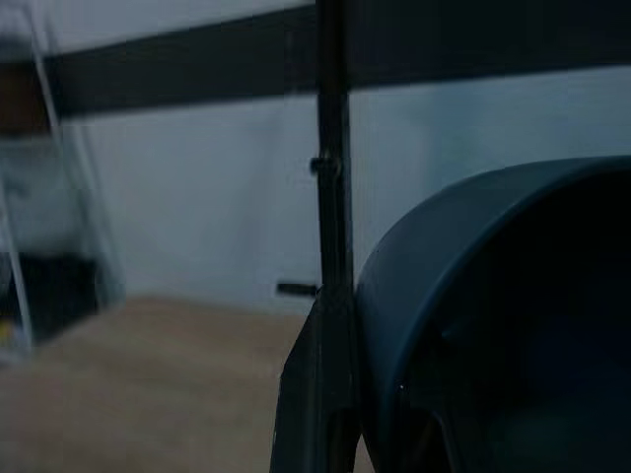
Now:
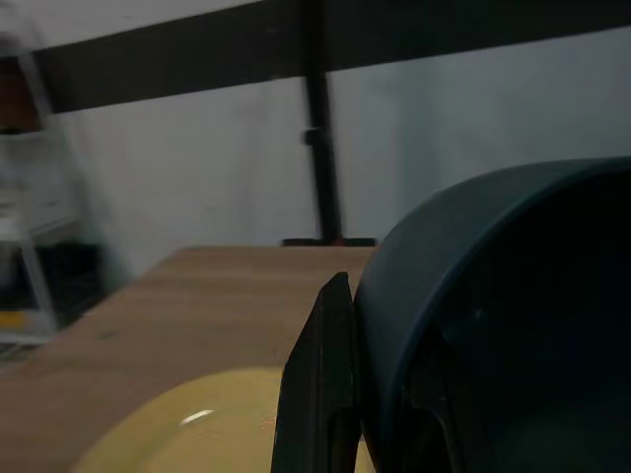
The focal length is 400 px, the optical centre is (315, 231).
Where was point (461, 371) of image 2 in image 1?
on the gripper
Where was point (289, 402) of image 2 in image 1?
on the gripper
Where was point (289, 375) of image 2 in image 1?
on the gripper
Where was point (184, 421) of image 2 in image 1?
out of view
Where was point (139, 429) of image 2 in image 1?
out of view
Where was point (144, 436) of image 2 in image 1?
out of view
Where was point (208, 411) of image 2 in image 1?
out of view
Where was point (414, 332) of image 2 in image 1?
on the gripper
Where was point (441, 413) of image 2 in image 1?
on the gripper
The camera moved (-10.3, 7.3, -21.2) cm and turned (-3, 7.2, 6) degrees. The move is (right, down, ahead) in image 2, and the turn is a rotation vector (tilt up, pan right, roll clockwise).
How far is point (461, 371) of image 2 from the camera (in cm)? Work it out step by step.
Match in image 1: it moves with the camera, so can't triangulate
Estimated depth ≈ 6.8 cm
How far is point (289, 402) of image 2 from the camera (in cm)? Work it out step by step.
Match in image 1: it moves with the camera, so can't triangulate
Estimated depth ≈ 6.5 cm
